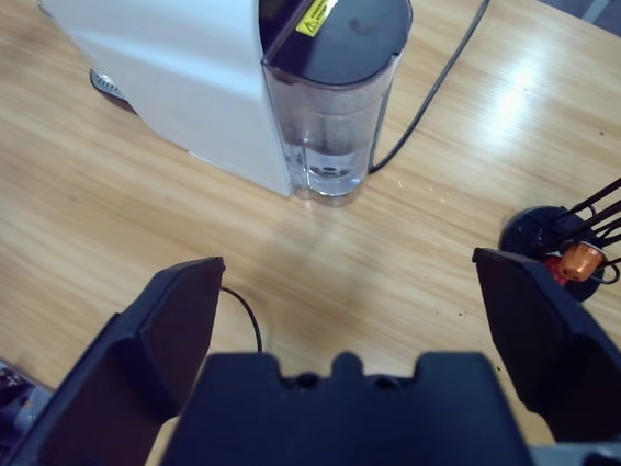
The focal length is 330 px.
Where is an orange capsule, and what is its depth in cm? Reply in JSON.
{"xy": [582, 260], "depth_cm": 27.5}
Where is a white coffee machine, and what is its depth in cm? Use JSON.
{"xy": [269, 86], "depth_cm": 20.8}
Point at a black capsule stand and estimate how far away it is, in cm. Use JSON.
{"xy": [540, 233], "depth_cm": 34.4}
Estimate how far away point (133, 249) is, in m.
0.333
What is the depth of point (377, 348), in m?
0.320
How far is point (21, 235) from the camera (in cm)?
33.1
